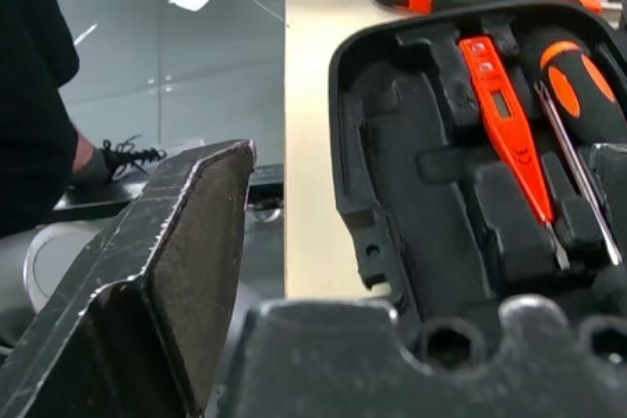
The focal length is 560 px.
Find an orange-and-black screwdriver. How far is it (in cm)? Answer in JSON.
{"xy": [556, 60], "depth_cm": 25.8}
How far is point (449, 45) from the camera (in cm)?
26.8
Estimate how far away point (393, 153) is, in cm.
24.8
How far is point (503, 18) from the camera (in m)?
0.279
